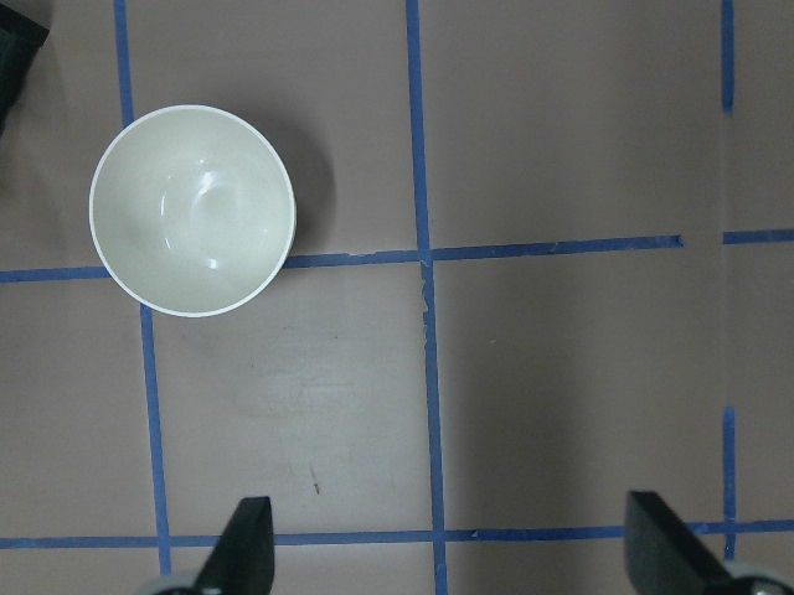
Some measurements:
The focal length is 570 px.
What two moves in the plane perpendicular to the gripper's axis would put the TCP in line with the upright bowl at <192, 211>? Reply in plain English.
Aligning the claw with the upright bowl at <192, 211> in the gripper's frame takes 18.4 cm left and 9.7 cm up.
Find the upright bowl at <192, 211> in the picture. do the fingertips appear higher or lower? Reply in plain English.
In the picture, the fingertips appear lower than the upright bowl at <192, 211>.
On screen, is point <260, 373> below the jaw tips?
No.
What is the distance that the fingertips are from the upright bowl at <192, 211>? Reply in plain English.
Measured at the fingertips, my distance to the upright bowl at <192, 211> is 38.5 cm.
